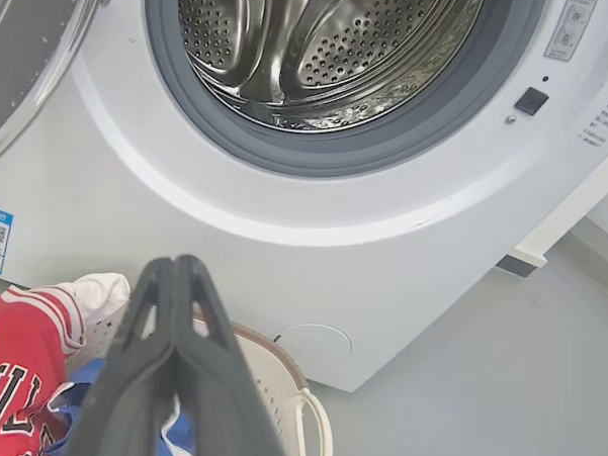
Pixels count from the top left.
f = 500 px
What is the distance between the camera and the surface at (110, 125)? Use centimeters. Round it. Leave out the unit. 48
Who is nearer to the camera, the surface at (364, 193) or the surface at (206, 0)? surface at (364, 193)
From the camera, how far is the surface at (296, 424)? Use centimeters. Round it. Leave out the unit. 53
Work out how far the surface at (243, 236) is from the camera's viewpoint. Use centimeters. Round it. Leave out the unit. 56
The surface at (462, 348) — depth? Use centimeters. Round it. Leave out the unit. 106
